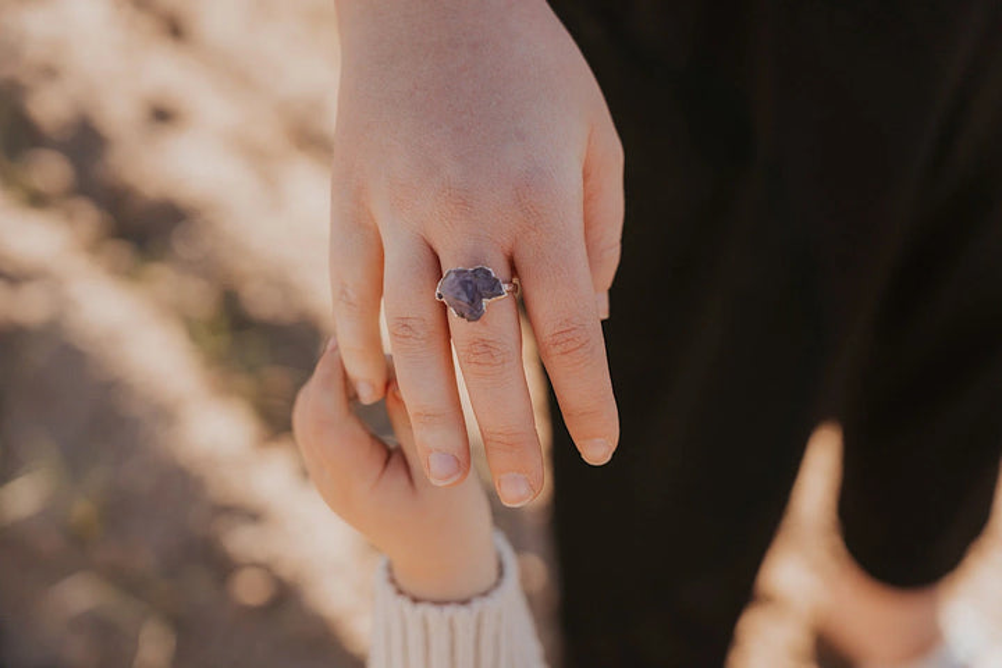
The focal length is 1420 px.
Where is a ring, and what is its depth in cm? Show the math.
Location: (472, 291)
Edges: (436, 294), (518, 287)
Size in pixels = √((518 − 436)² + (294 − 287)²) = 82 px
Real size ≈ 2.4 cm
Distance from the camera = focal length × real size ÷ size in pixels = 1420 × 2.4 ÷ 82 = 41.6 cm
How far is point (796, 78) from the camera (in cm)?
53.7
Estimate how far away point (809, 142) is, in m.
0.55
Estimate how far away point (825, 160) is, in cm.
55.6
